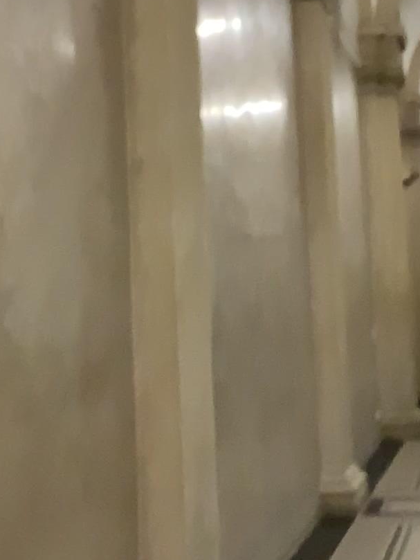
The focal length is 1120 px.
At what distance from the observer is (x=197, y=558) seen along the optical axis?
4.65 meters

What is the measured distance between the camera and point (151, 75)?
14.5 feet

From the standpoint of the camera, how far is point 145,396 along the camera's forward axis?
4401 millimetres

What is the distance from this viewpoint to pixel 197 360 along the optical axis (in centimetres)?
467

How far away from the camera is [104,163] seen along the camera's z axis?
4158 millimetres

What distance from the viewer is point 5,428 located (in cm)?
330

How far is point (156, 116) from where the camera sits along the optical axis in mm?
4434
